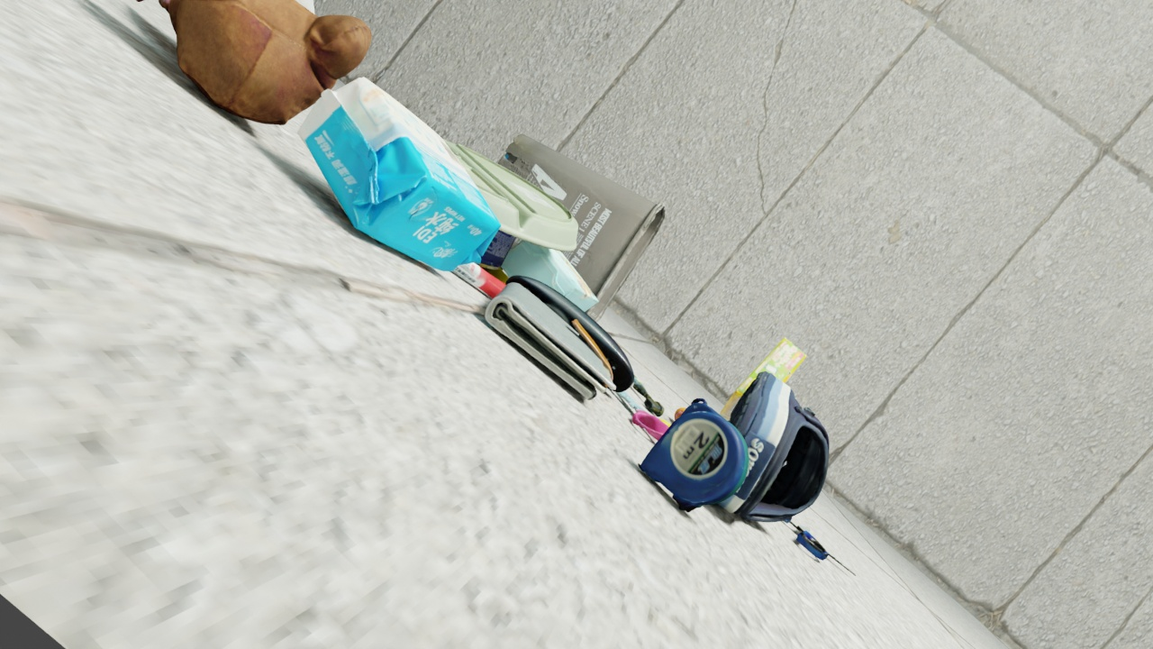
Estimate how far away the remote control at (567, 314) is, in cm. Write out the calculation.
Edges: (518, 275), (631, 385)
Real span across the view ≈ 13.3 cm
Span in pixels = √((631 - 518)² + (385 - 275)²) = 158 px
Focal length ≈ 830 px
Distance from the camera = focal length · real span / span in pixels = 830 · 13.3 / 158 = 69.9 cm
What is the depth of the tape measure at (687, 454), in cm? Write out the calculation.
Edges: (734, 426), (670, 493)
Real span across the view ≈ 5.4 cm
Span in pixels = √((734 - 670)² + (493 - 426)²) = 93 px
Distance from the camera = focal length · real span / span in pixels = 830 · 5.4 / 93 = 48.2 cm
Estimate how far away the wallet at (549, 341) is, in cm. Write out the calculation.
Edges: (495, 296), (609, 389)
Real span across the view ≈ 10.9 cm
Span in pixels = √((609 - 495)² + (389 - 296)²) = 147 px
Distance from the camera = focal length · real span / span in pixels = 830 · 10.9 / 147 = 61.5 cm
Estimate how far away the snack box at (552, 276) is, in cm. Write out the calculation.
Edges: (505, 257), (598, 300)
Real span across the view ≈ 11.2 cm
Span in pixels = √((598 - 505)² + (300 - 257)²) = 102 px
Distance from the camera = focal length · real span / span in pixels = 830 · 11.2 / 102 = 91.1 cm
